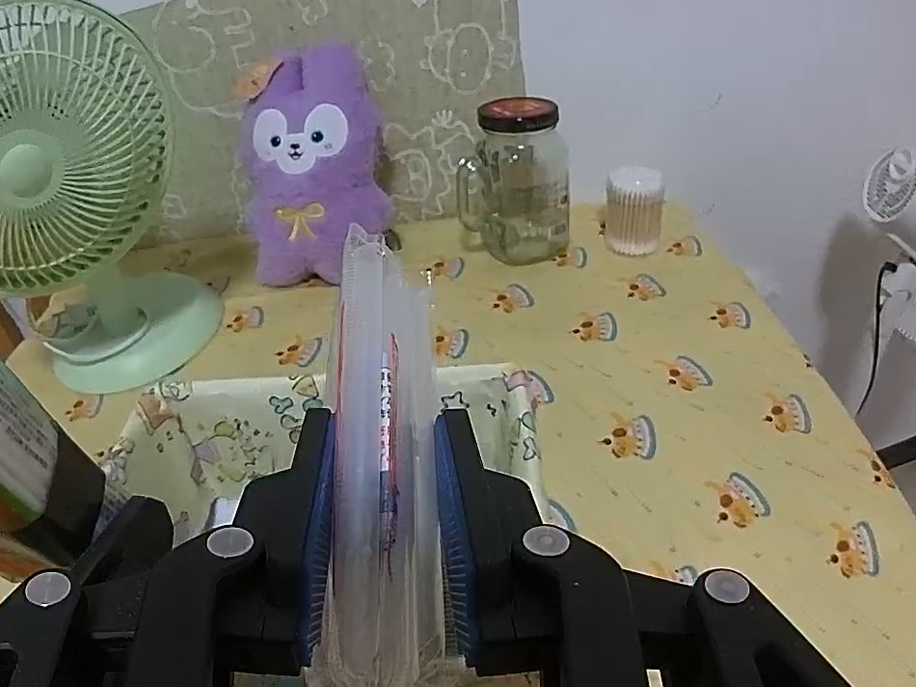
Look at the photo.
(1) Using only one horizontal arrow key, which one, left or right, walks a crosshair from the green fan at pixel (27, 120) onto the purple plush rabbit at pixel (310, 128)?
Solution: Right.
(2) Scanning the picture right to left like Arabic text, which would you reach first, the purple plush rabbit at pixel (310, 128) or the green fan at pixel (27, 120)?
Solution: The purple plush rabbit.
